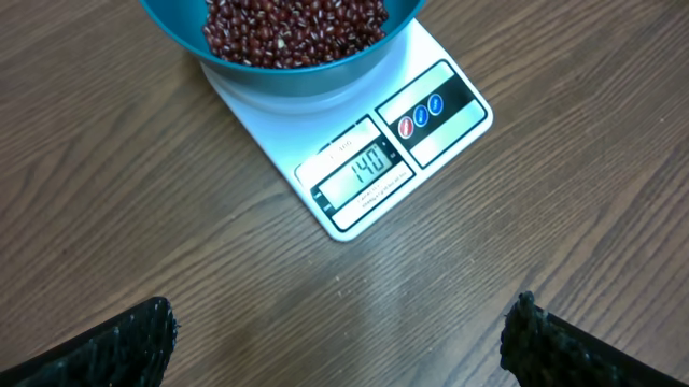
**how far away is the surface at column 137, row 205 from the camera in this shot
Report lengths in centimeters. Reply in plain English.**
The image puts the surface at column 137, row 205 at a depth of 25.5 cm.

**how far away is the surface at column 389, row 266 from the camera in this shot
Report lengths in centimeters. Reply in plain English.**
The image puts the surface at column 389, row 266 at a depth of 25.1 cm.

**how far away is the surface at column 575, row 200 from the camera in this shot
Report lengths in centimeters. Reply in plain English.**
The image puts the surface at column 575, row 200 at a depth of 26.4 cm.

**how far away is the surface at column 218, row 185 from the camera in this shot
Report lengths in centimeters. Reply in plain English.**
The image puts the surface at column 218, row 185 at a depth of 25.9 cm.

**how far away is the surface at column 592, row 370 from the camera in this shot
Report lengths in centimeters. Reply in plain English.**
The image puts the surface at column 592, row 370 at a depth of 6.6 cm.

